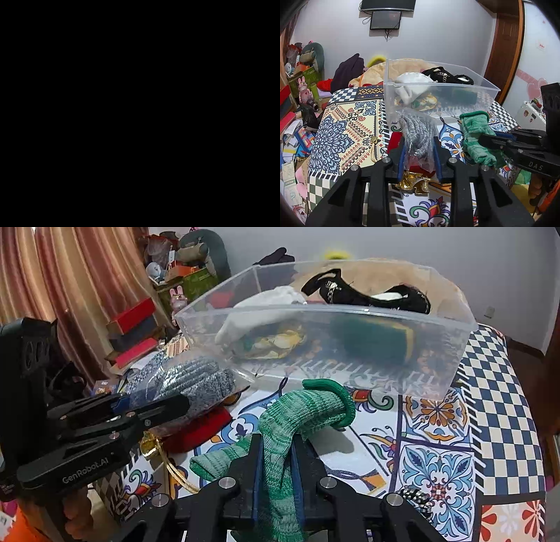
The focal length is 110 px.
[request] the depth at point column 424, row 75? A rough figure will do.
[reply] Roughly 24 centimeters.
[request] Camera-to-gold tassel at column 373, row 148 range? A rough figure will do.
[reply] Close to 14 centimeters.
[request] Point column 346, row 55 vs the black garment at column 447, row 77: is the first one nearer the camera?
[reply] No
[request] Compute the norm of the vector from the white cloth at column 411, row 85 to the beige blanket at column 378, row 71. A rough figure will do.
[reply] They're about 70 centimeters apart.
